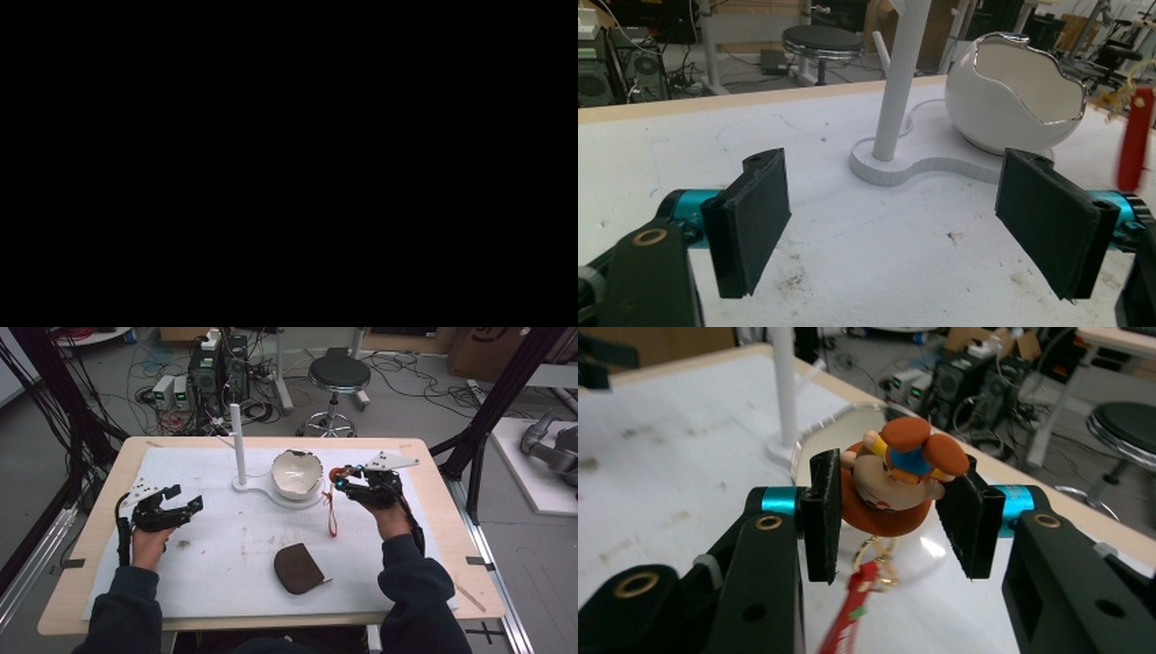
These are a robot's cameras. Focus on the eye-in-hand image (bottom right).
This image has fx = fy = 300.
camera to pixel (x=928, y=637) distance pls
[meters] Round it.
Depth: 0.23 meters.

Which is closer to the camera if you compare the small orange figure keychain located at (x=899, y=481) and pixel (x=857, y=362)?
It's the small orange figure keychain located at (x=899, y=481).

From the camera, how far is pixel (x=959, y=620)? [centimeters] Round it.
Looks like 24 centimeters.

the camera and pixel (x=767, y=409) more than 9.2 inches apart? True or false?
true

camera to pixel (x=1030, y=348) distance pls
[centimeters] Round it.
About 215 centimeters from the camera.

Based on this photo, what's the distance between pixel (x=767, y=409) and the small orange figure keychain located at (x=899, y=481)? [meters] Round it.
It comes to 0.41 meters.

